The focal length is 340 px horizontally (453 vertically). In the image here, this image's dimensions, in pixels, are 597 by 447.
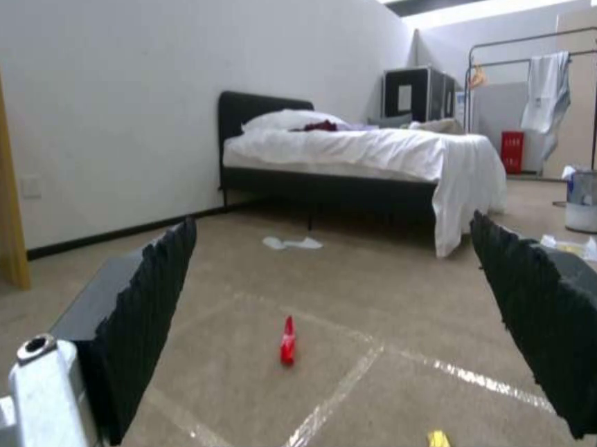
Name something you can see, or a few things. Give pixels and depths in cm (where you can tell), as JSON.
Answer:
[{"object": "grey bucket", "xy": [589, 199], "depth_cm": 223.2}, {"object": "yellow wrapper", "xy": [437, 439]}]

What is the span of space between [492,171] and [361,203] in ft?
3.87

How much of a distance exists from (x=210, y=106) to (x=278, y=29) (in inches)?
42.54

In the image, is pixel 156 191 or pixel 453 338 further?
pixel 156 191

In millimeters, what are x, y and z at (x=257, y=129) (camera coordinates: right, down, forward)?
(-359, -620, 2982)

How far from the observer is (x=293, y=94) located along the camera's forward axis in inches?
148.35

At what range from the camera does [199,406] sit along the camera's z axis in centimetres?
91.0

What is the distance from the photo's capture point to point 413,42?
622.0cm

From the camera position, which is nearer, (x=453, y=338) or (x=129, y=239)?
(x=453, y=338)

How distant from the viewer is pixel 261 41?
333.7cm

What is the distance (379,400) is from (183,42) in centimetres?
257.8

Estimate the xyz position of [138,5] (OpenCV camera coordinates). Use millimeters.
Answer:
(-1135, -1162, 2435)

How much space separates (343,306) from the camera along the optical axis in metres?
1.43

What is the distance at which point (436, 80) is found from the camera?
507.3 cm

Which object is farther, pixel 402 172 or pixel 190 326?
pixel 402 172

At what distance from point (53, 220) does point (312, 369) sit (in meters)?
1.92

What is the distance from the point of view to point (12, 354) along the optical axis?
115.6 centimetres

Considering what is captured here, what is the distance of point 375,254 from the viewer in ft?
6.54
